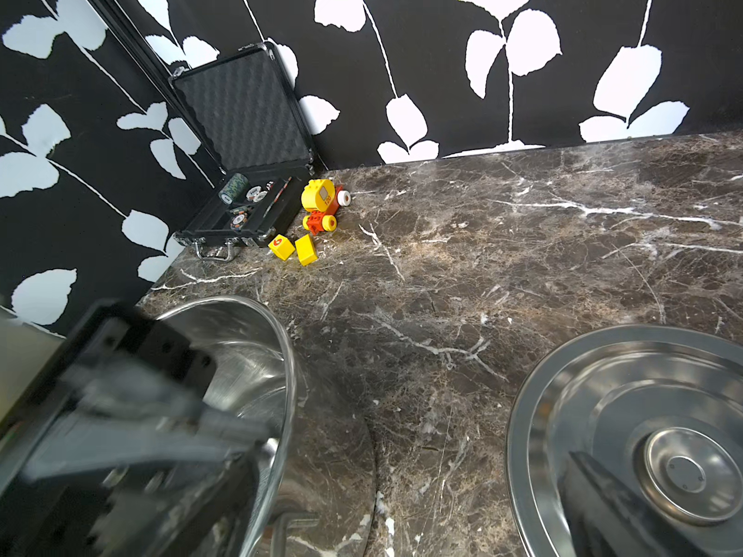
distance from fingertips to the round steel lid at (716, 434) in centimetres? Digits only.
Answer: 28.8
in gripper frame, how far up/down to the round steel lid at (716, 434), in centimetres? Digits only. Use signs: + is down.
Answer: 11.5
